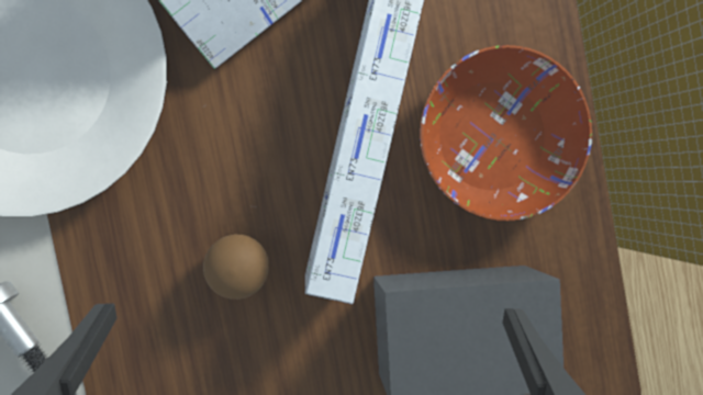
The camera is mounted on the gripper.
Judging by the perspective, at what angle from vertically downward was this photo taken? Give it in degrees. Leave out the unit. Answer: 5
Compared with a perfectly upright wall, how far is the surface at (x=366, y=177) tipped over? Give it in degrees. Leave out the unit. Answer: 90
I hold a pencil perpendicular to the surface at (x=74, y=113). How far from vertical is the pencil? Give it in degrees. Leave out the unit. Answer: 0
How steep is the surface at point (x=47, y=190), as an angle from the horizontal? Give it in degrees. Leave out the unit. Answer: 27
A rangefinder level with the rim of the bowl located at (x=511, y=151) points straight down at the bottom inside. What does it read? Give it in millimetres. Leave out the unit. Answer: 31
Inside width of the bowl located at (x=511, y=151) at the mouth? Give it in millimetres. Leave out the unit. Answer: 113
